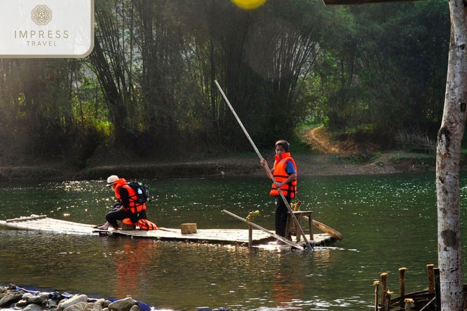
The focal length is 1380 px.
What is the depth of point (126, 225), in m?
27.937
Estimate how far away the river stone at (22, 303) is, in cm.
1757.8
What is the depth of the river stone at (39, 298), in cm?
1764.1
